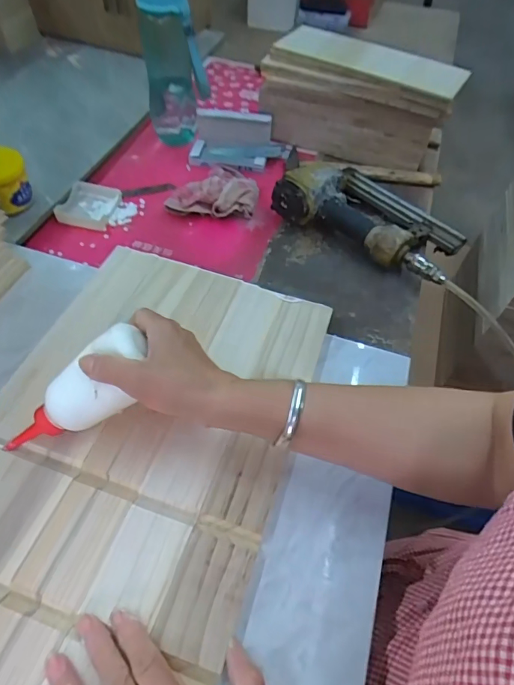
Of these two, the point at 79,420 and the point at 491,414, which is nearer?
the point at 491,414

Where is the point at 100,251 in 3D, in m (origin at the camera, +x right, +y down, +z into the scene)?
(-0.215, -0.125, 0.609)

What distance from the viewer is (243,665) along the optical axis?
31.1cm

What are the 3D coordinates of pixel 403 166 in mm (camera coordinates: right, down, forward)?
(240, -288, 731)

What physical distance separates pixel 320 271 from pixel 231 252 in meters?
0.133

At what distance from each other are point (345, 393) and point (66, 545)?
0.258 metres

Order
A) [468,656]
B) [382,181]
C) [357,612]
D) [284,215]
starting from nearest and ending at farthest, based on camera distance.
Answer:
1. [468,656]
2. [357,612]
3. [284,215]
4. [382,181]

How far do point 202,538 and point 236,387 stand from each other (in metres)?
0.131

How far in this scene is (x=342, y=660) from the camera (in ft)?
1.086

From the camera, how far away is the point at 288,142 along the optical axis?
783 mm

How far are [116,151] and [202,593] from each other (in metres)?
0.691

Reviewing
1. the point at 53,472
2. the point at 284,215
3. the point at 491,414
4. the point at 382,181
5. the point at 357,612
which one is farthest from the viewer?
the point at 382,181

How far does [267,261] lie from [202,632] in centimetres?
43.3

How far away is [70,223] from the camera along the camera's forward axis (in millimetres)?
633

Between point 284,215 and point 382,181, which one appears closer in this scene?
point 284,215

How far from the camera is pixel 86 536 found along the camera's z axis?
36.7 cm

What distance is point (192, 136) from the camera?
2.590 ft

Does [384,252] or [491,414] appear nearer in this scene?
[491,414]

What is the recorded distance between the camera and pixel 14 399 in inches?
16.80

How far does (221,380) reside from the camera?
35.5 centimetres

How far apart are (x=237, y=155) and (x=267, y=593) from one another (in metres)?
0.640

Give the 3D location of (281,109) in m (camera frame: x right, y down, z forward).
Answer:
(0.041, -0.396, 0.758)

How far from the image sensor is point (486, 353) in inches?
26.96
